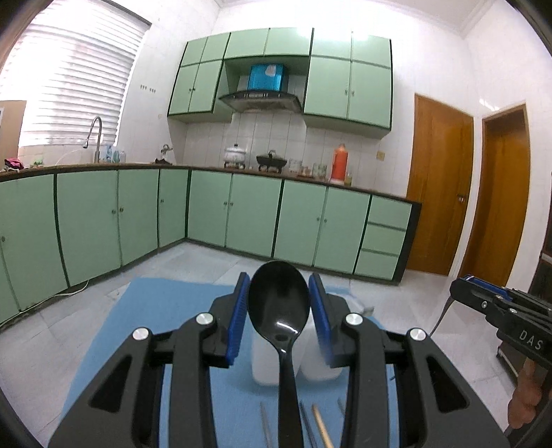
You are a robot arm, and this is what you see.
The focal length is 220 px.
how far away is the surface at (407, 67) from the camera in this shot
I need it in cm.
169.7 cm from the camera.

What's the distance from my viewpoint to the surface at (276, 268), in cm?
It's 11.7 cm away.

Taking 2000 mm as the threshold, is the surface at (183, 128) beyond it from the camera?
Yes

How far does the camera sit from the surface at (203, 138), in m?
2.468 m from the camera.

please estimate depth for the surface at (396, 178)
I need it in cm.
Approximately 202.0 cm.

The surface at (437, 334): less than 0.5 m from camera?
No

